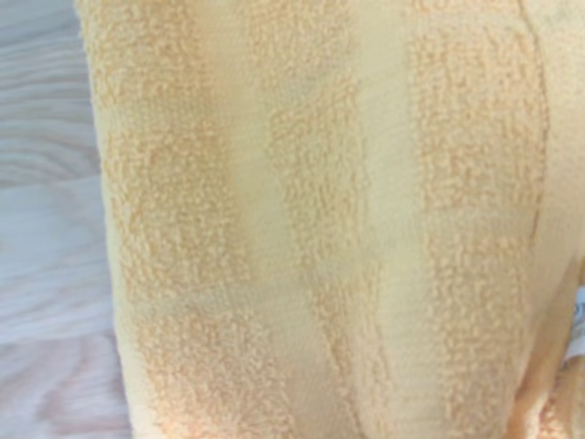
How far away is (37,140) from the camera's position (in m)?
0.188

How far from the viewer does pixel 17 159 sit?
0.188 metres

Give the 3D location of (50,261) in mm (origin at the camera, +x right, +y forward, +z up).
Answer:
(-82, 182, -13)

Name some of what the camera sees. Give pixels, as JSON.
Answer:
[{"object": "yellow cloth", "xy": [320, 219]}]

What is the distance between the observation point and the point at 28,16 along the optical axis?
0.195 m

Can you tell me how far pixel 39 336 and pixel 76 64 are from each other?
92 mm

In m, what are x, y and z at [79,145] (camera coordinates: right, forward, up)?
(-0.074, 0.186, 0.026)

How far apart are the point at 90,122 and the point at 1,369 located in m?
0.086

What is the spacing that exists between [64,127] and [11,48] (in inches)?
1.45

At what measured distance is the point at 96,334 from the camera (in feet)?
0.580

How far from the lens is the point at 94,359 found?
176 mm

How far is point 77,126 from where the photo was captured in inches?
7.35

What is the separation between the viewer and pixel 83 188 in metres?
0.183

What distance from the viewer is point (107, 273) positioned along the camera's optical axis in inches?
7.03

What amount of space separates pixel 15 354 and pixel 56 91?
89 millimetres
